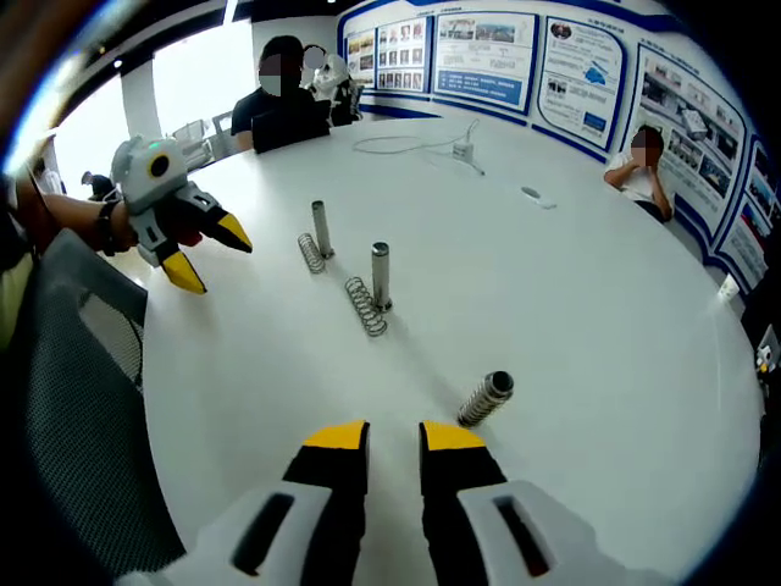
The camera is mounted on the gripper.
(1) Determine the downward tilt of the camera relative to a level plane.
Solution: 47°
